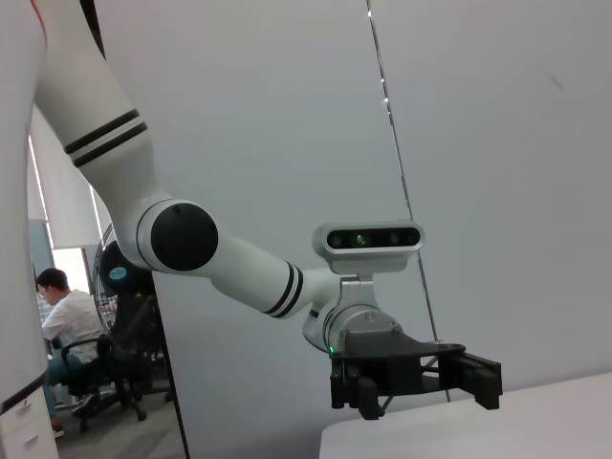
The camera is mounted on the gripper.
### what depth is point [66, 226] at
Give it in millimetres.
~3546 mm

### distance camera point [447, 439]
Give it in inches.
~29.0 in

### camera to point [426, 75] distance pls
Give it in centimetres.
~83.1 cm

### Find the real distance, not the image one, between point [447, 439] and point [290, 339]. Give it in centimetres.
~26.7 cm

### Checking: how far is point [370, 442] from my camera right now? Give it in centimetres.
~77.5 cm

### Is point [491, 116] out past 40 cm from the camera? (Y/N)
Y

